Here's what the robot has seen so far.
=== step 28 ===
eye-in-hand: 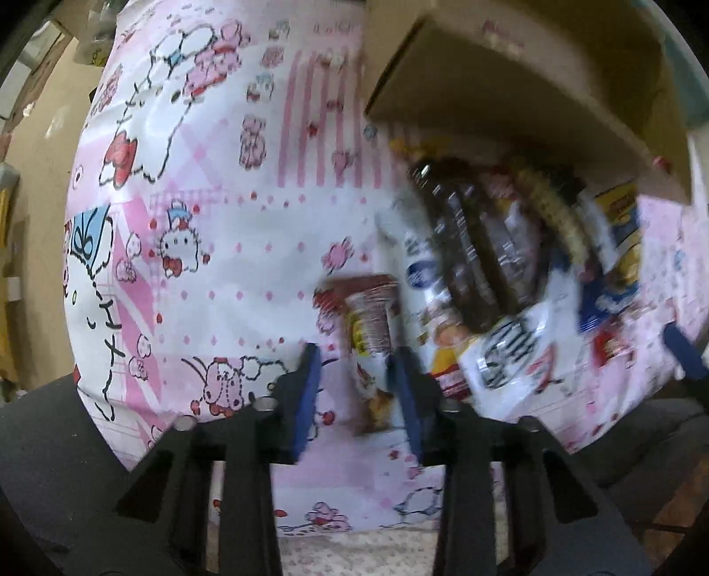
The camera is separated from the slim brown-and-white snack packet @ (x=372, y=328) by 0.117 m.
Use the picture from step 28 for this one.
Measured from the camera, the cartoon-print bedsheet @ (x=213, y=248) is 0.121 m away.
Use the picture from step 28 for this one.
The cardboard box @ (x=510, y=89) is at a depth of 0.068 m.
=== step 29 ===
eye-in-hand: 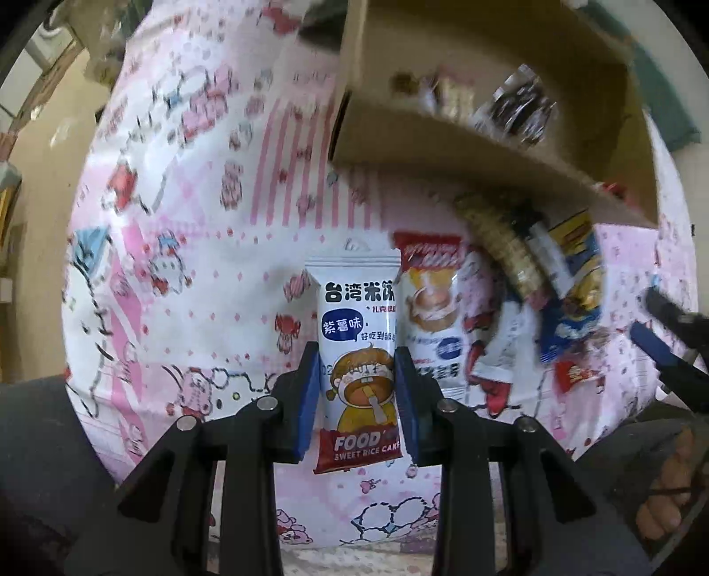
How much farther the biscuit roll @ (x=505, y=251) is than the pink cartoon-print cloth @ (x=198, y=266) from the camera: 0.022 m.
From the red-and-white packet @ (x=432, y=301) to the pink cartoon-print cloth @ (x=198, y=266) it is 0.137 m.
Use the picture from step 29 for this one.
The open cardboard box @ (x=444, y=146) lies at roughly 0.108 m from the camera.
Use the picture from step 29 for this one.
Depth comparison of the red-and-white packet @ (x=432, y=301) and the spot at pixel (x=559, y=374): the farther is the spot at pixel (x=559, y=374).
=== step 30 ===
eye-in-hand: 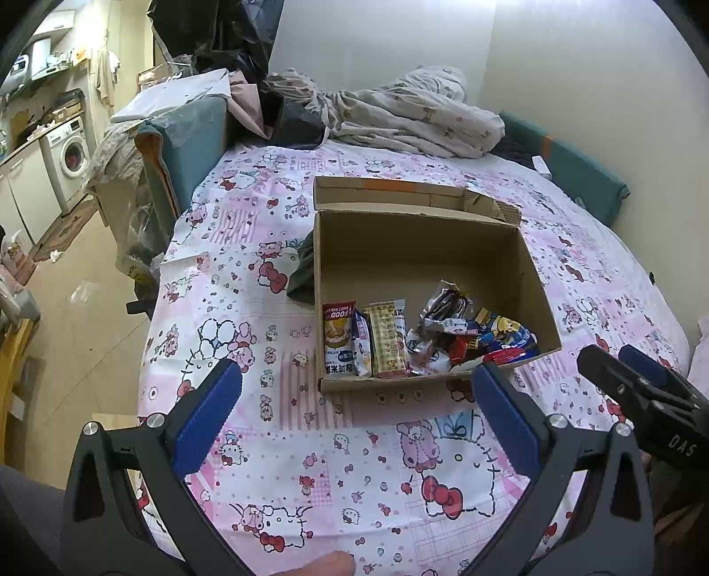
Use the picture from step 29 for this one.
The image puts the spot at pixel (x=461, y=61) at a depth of 0.165 m.
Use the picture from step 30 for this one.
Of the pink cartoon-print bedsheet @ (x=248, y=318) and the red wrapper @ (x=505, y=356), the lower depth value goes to the red wrapper.
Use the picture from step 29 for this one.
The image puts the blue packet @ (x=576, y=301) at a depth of 0.156 m.
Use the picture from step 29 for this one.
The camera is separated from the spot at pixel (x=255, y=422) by 0.068 m.
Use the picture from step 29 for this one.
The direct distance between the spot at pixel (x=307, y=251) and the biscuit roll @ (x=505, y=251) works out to 0.128 m.
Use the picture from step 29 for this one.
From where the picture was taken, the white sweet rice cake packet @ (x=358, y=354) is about 0.110 m away.
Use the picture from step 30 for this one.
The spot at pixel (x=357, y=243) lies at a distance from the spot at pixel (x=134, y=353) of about 0.930 m.
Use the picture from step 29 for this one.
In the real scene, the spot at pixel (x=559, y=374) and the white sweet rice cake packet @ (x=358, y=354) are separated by 0.197 m, point to point.
